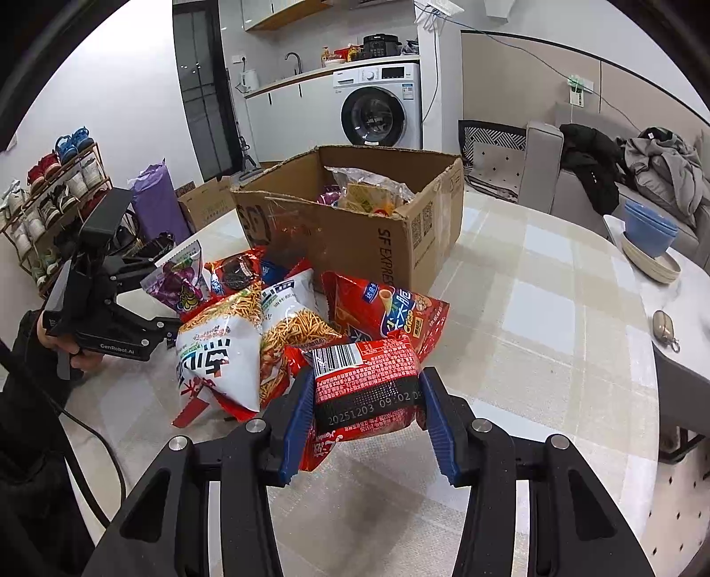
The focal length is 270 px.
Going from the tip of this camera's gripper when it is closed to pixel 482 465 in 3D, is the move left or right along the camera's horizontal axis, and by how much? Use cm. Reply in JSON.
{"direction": "right", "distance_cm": 3.0}

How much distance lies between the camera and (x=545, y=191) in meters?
1.165

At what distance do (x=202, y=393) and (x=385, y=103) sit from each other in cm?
201.6

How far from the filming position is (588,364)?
0.192m

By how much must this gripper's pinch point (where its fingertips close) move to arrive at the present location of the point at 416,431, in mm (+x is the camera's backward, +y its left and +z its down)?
(-48, -33, 51)

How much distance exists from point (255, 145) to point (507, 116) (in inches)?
99.87

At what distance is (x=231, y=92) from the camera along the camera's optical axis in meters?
1.902

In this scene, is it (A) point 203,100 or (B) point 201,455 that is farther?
(A) point 203,100

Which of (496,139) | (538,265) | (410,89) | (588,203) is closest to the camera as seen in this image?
(538,265)

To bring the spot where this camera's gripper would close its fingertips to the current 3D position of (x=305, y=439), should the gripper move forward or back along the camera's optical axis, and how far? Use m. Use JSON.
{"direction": "back", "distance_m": 0.041}

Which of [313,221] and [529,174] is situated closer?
[313,221]

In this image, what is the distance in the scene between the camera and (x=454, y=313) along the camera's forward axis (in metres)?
0.253

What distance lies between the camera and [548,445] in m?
0.061

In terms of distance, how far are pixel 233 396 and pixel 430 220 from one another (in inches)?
7.71

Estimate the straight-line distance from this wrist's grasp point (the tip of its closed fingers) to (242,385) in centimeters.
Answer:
7.8

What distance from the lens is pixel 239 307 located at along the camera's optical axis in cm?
17.8

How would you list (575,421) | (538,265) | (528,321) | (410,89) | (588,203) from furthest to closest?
(410,89), (588,203), (538,265), (528,321), (575,421)

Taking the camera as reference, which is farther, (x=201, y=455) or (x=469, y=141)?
(x=469, y=141)

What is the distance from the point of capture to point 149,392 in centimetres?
20.7

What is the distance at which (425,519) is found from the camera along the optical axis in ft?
0.433

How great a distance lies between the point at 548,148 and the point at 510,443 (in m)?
1.551

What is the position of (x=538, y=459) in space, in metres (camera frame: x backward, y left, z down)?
(-0.061, -0.052, 0.046)

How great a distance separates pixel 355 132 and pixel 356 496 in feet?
7.138

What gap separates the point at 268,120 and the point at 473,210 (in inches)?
107.15

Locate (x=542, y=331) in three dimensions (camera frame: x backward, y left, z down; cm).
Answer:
(-22.7, -17.1, 2.3)

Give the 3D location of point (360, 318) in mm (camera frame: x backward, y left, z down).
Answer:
(-185, 6, 7)

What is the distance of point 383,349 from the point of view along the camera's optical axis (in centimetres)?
12.0
